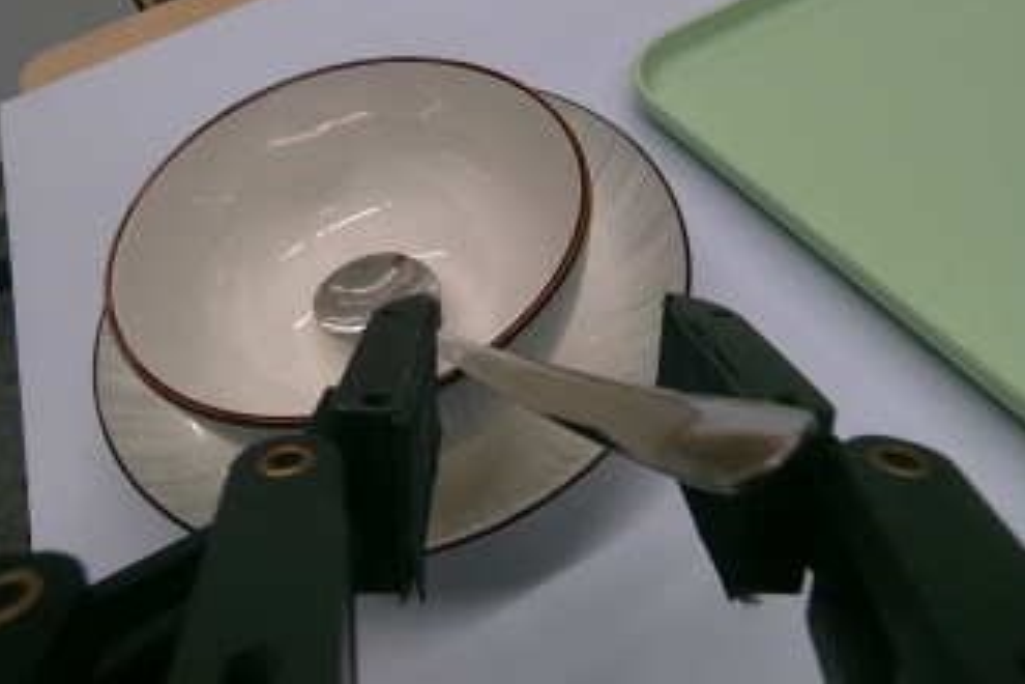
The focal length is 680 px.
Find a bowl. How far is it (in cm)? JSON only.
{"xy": [399, 153], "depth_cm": 19.9}
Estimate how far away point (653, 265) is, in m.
0.196
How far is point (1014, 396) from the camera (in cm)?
17.1
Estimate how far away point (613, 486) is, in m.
0.181
